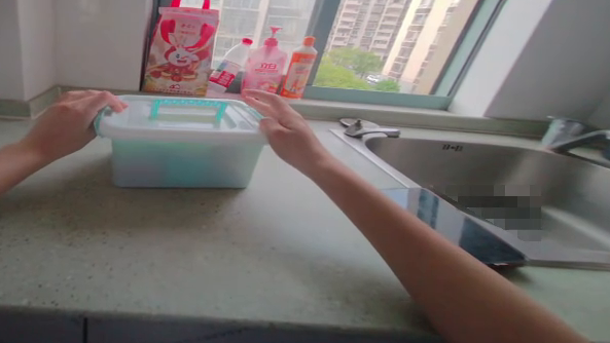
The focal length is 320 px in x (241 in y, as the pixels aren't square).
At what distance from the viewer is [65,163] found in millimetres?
407

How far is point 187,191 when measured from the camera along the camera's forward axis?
0.457 meters

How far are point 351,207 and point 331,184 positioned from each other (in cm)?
3.3

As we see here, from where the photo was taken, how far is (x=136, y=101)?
0.435m

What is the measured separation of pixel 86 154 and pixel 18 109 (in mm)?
278

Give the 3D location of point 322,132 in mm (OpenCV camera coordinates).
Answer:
(45, -123, 849)

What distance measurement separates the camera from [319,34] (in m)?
0.856

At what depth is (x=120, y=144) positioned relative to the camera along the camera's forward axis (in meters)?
0.364

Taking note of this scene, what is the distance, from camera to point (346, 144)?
791 millimetres

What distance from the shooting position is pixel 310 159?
401 millimetres

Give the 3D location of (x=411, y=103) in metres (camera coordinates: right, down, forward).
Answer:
(0.313, -0.280, 1.126)

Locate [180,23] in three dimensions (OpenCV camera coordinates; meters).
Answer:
(-0.248, -0.423, 0.600)

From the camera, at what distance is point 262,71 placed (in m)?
0.801

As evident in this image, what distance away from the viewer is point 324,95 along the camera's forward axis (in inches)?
42.30
